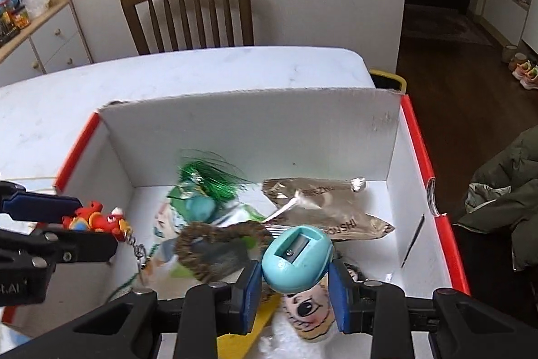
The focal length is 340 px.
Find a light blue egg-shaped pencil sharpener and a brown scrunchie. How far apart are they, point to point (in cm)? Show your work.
Light blue egg-shaped pencil sharpener: pixel (296, 258), depth: about 13.2 cm
Brown scrunchie: pixel (211, 248), depth: about 23.3 cm
Difference in the image plane: about 6.1 cm
Depth difference = 23.3 - 13.2 = 10.1 cm
Total distance = sqrt(difference in the image plane^2 + depth difference^2) = sqrt(6.1^2 + 10.1^2) = 11.8 cm
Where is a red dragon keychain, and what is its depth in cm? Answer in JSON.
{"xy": [93, 223], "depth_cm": 17.6}
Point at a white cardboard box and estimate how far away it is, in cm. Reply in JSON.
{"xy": [252, 130], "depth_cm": 29.9}
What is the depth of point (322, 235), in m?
0.139
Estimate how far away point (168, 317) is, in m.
0.084
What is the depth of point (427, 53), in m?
2.006
